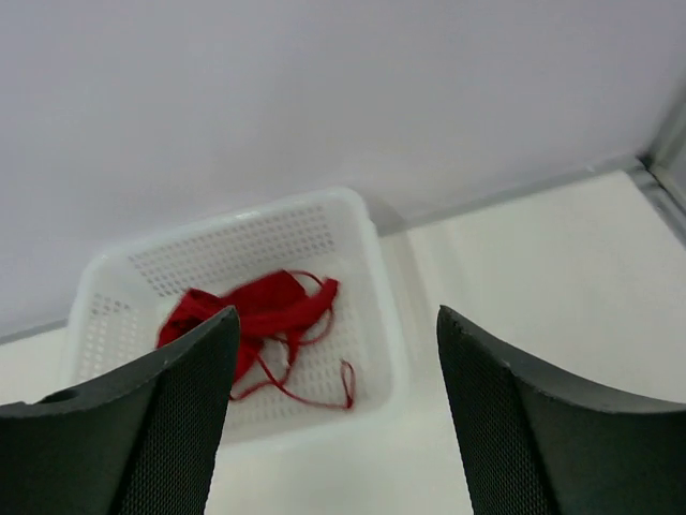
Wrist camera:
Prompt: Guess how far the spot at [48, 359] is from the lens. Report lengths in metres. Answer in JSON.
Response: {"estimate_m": 0.557}

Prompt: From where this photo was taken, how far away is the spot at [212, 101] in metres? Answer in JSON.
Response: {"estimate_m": 0.379}

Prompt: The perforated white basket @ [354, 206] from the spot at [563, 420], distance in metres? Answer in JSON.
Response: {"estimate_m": 0.416}

